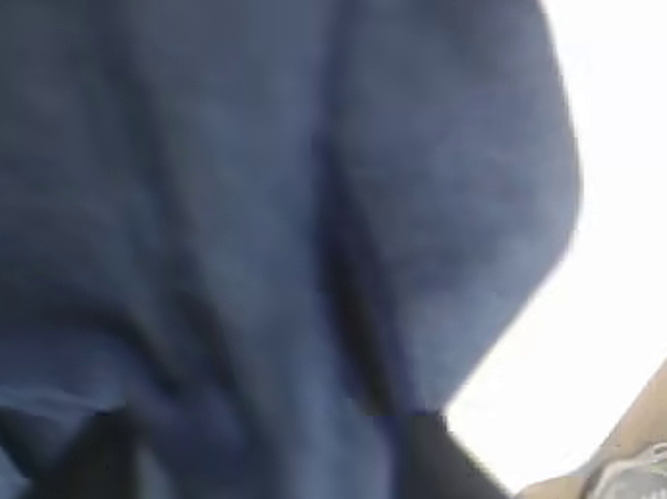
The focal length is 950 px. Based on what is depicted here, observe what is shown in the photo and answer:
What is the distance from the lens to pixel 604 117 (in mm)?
512

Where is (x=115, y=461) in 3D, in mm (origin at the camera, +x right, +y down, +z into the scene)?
(-24, 23, 102)

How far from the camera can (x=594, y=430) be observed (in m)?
0.507

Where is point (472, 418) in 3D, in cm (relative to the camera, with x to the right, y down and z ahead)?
(6.3, 7.7, 44.3)

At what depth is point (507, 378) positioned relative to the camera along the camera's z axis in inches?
18.11

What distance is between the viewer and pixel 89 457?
0.101m

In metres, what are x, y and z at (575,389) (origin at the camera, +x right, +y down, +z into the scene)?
(0.121, 0.071, 0.496)

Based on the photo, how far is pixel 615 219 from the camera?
1.702ft

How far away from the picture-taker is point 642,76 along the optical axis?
53.5 cm

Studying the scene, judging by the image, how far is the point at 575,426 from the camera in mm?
496

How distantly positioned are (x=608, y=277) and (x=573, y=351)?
0.156 ft

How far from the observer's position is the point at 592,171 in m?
0.505

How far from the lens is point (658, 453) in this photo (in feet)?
5.734
